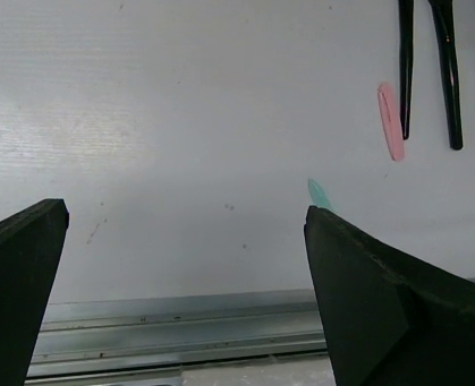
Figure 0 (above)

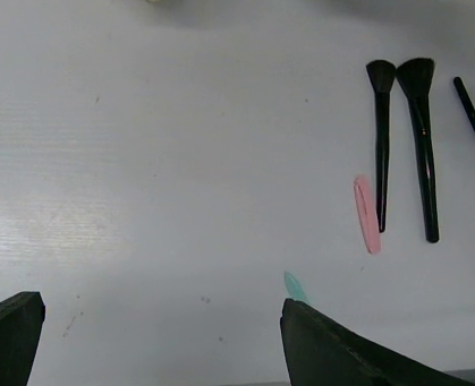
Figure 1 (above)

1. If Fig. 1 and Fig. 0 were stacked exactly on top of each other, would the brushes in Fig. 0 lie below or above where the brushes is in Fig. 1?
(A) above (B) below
A
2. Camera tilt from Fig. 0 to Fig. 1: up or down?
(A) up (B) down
A
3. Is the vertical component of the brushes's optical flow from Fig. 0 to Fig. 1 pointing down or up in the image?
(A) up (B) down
B
